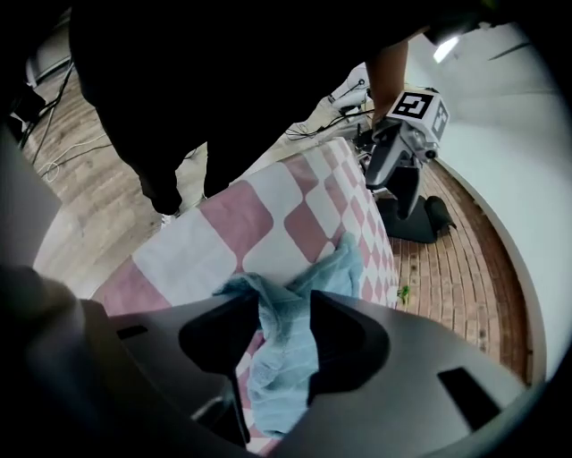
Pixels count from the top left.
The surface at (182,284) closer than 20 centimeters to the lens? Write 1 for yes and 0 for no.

1

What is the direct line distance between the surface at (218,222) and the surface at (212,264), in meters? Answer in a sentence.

Between the surface at (218,222) and the surface at (212,264), the distance is 0.045 meters.

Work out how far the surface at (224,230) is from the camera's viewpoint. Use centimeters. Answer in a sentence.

From the lens, the surface at (224,230) is about 14.1 centimeters away.

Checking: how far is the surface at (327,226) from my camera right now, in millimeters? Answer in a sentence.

From where the picture was taken, the surface at (327,226) is about 260 millimeters away.

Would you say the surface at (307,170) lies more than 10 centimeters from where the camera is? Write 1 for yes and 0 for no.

1

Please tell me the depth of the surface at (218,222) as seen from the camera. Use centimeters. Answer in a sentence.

The surface at (218,222) appears at a camera distance of 13.9 centimeters.

